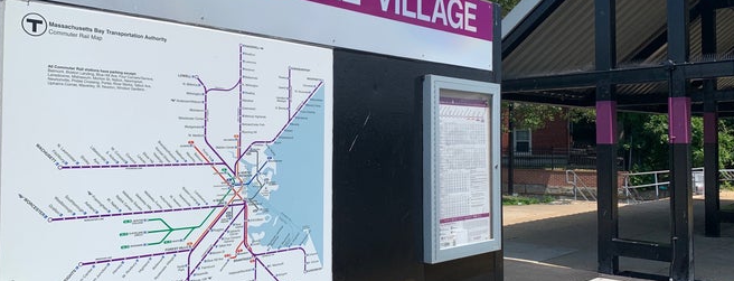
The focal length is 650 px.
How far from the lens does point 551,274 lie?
27.1 ft

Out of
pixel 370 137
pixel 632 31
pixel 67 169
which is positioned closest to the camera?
pixel 67 169

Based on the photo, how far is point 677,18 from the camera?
787 centimetres

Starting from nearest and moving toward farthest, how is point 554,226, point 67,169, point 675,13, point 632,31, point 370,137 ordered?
point 67,169 < point 370,137 < point 675,13 < point 632,31 < point 554,226

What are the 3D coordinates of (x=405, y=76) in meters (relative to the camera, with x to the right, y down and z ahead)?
(0.20, -0.33, 3.41)

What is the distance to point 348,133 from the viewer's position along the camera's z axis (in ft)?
10.2

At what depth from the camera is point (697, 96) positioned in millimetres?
11981

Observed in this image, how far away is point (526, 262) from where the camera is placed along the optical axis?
905cm

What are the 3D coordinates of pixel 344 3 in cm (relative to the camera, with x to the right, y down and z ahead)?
(-11, -65, 309)

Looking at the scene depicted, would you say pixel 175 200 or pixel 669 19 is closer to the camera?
pixel 175 200

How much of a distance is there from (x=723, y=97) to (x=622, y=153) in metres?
13.5

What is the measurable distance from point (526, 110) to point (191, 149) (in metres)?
17.7

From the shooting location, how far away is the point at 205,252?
2.49 m

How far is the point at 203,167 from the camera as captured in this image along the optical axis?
8.11ft

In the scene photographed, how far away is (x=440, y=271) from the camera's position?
3.63 meters

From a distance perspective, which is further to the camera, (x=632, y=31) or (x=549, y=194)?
(x=549, y=194)

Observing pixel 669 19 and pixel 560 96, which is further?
pixel 560 96

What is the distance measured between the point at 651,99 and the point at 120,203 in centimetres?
1190

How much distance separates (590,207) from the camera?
1718cm

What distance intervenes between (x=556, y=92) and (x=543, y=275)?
15.0ft

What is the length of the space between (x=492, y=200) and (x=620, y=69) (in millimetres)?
5060

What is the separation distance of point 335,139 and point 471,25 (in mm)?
1337

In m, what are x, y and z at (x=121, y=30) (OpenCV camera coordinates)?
(-0.85, -0.38, 2.27)
